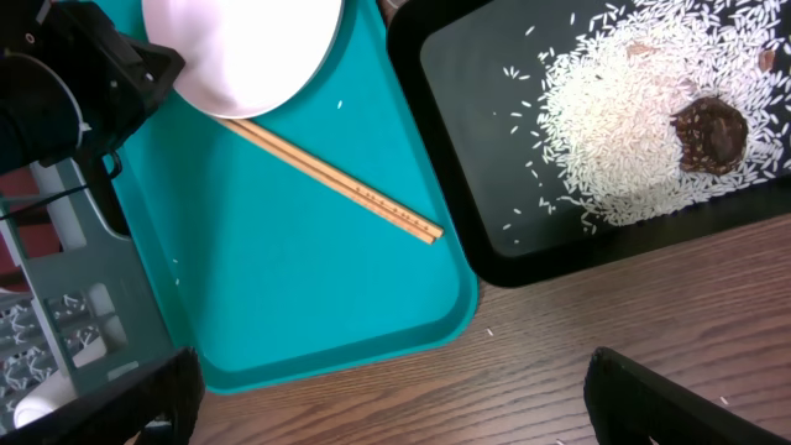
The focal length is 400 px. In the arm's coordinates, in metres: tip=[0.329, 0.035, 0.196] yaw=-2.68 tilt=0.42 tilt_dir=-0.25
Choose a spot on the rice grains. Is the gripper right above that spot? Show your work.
Rice grains: at (630, 136)
Going straight down, the gripper lands at: (484, 228)
Error right in the image ~ 0.085 m
Error up in the image ~ 0.063 m
Image right, in the arm's axes = (cos(yaw), sin(yaw)) = (cos(-2.68), sin(-2.68)) = (-0.895, -0.445)
Image up, in the arm's axes = (-sin(yaw), cos(yaw)) = (0.445, -0.895)
Move = error right * image right + error up * image up = 0.085 * (-0.895, -0.445) + 0.063 * (0.445, -0.895) = (-0.048, -0.094) m
Goal = tip + move = (0.329, 0.035) + (-0.048, -0.094) = (0.281, -0.059) m
Distance to move = sqrt((-0.048)**2 + (-0.094)**2) = 0.106 m
Lined up (within 0.02 m)? 0.106 >= 0.02, so no
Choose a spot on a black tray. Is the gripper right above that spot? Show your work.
Black tray: at (470, 161)
Going straight down, the gripper lands at: (484, 228)
Error right in the image ~ -0.013 m
Error up in the image ~ 0.046 m
Image right, in the arm's axes = (cos(yaw), sin(yaw)) = (cos(-2.68), sin(-2.68)) = (-0.895, -0.445)
Image up, in the arm's axes = (-sin(yaw), cos(yaw)) = (0.445, -0.895)
Move = error right * image right + error up * image up = -0.013 * (-0.895, -0.445) + 0.046 * (0.445, -0.895) = (0.032, -0.035) m
Goal = tip + move = (0.329, 0.035) + (0.032, -0.035) = (0.361, 0.000) m
Distance to move = sqrt(0.032**2 + (-0.035)**2) = 0.047 m
Lined up (within 0.02 m)? 0.047 >= 0.02, so no
